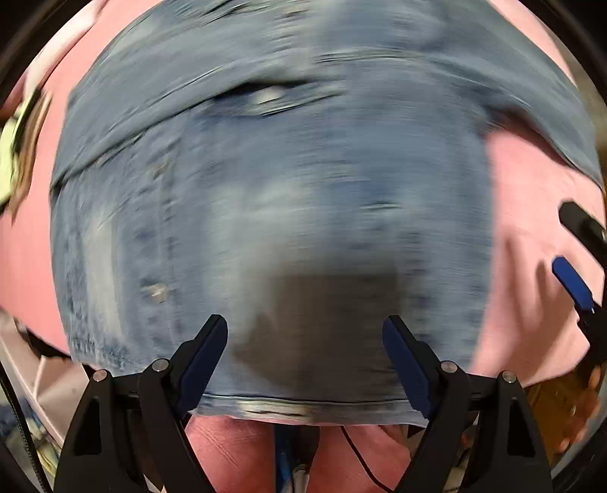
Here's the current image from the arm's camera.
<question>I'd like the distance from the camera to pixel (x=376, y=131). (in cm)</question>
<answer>11.4 centimetres</answer>
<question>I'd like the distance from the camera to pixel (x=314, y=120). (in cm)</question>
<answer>12.3 centimetres</answer>
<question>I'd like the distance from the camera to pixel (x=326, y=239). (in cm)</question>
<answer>12.4 centimetres</answer>
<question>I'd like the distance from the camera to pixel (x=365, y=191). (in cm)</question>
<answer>11.8 centimetres</answer>
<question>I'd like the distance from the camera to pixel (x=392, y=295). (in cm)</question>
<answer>12.0 centimetres</answer>
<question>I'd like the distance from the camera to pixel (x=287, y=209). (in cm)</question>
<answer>12.8 centimetres</answer>
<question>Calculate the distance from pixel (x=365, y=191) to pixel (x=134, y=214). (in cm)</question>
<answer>19.0 centimetres</answer>
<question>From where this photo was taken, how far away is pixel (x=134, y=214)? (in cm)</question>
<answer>16.5 centimetres</answer>
